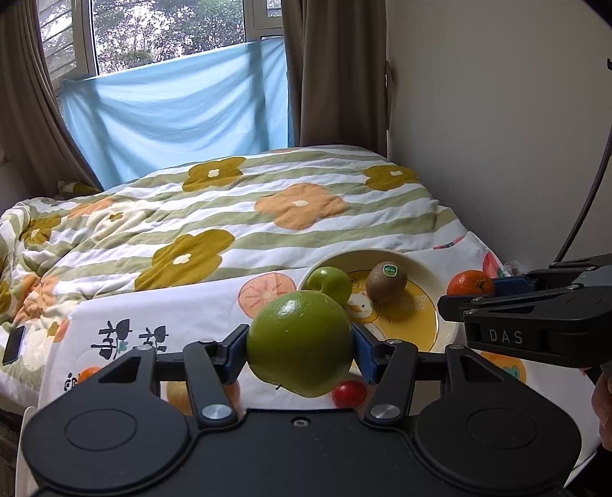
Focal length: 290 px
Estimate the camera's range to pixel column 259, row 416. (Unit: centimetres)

approx. 6.1 centimetres

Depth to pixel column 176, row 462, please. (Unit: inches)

approx. 1.7 inches

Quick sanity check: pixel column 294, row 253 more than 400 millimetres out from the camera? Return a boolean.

true

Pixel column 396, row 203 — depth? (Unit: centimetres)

approx. 87.7 centimetres

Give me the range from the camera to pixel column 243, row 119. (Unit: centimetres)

approx. 140.0 centimetres

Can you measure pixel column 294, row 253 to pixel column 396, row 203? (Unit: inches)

approx. 15.5 inches

